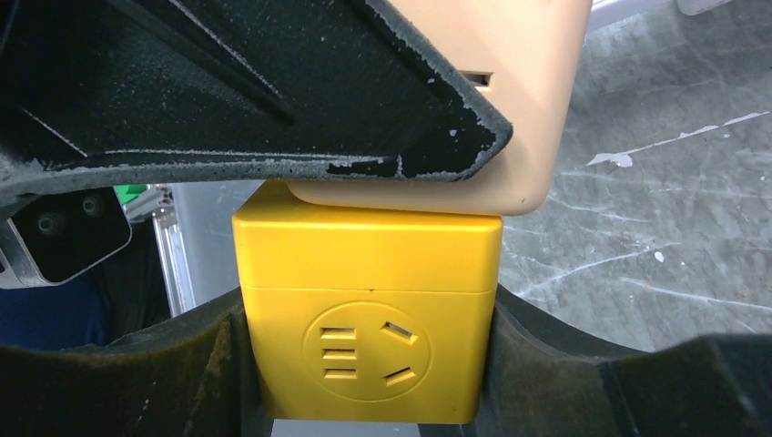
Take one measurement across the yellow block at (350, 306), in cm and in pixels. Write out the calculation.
True size ≈ 5.6 cm
Edge pixels: (242, 296), (490, 320)
Size in pixels = √((490 - 242)² + (320 - 296)²) = 249 px
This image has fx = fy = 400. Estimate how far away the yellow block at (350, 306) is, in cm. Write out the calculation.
Depth = focal length × true size / size in pixels = 400 × 5.6 / 249 = 9.0 cm
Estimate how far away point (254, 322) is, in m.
0.09
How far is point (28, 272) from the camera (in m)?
0.13
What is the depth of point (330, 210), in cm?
8.5
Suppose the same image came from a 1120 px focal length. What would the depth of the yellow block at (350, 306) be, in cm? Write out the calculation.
Depth = focal length × true size / size in pixels = 1120 × 5.6 / 249 = 25.2 cm
